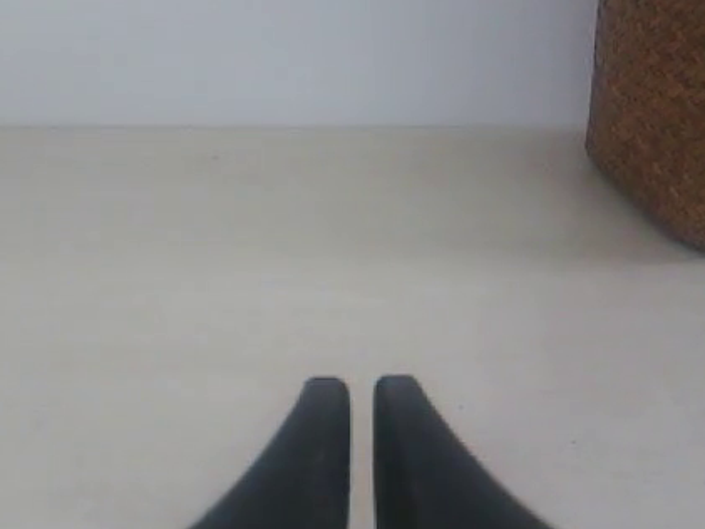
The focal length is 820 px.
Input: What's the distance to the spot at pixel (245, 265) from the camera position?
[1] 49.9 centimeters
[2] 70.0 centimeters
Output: [1] 49.9 centimeters
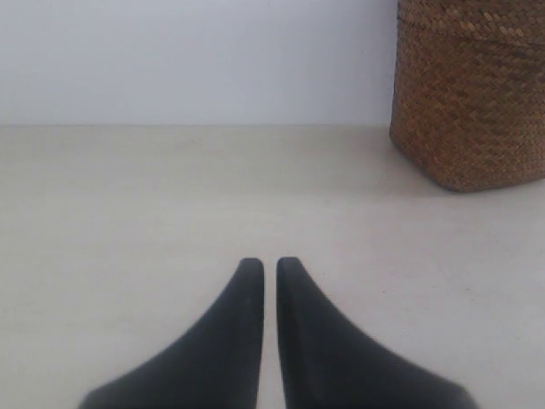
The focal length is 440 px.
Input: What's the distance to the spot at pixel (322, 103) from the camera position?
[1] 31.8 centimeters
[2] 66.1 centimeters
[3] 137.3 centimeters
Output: [2] 66.1 centimeters
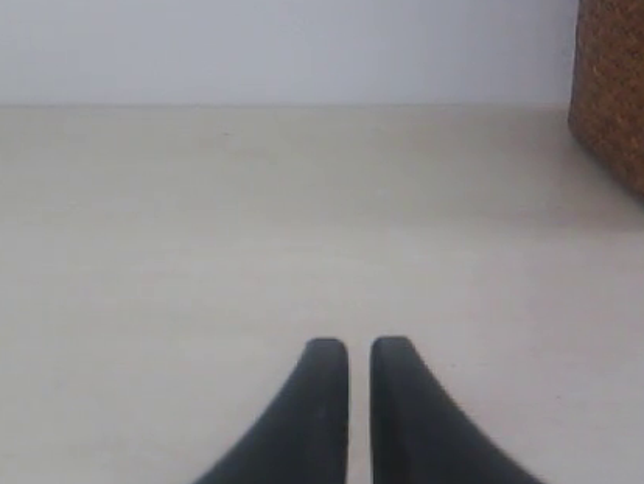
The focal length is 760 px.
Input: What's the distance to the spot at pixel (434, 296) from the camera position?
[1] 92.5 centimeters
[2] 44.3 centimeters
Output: [2] 44.3 centimeters
